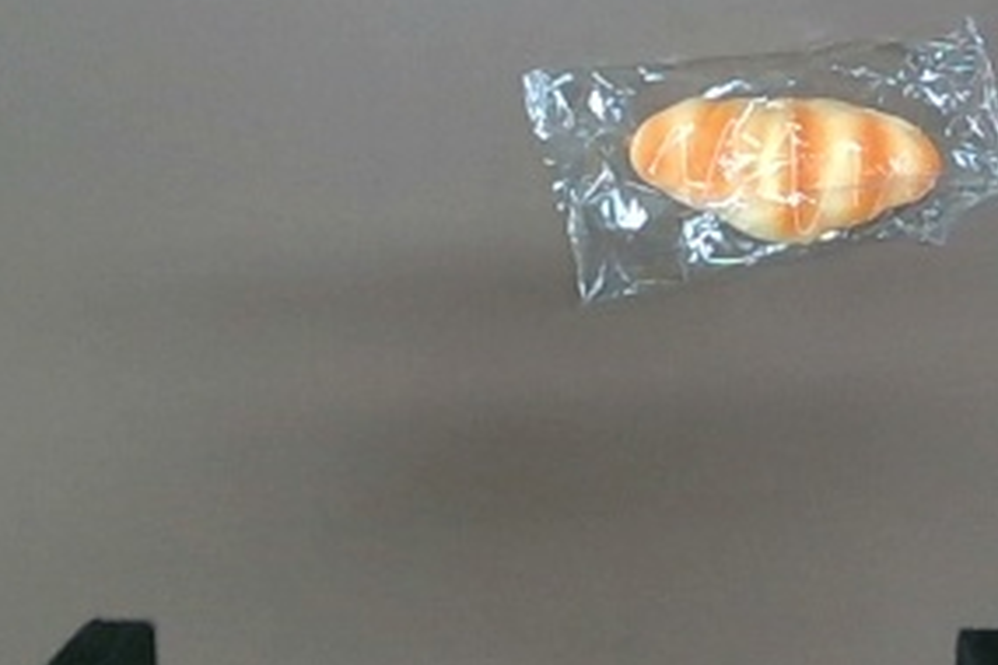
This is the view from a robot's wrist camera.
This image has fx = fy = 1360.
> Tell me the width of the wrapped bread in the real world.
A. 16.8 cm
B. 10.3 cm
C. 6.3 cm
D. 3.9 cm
C
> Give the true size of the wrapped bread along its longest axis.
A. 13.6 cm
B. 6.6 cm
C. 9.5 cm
A
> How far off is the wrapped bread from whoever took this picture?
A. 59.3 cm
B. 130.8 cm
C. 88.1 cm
A
